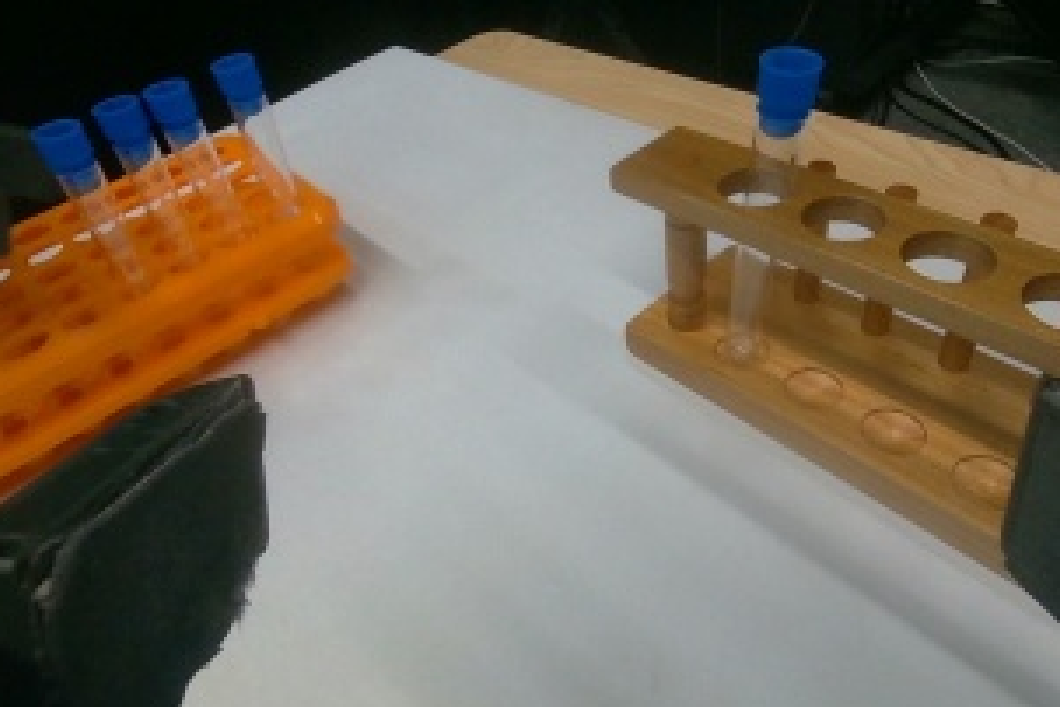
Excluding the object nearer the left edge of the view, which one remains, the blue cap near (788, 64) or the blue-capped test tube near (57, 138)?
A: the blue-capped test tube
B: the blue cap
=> B
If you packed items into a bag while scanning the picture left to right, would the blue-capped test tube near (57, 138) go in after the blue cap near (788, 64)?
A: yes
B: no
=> B
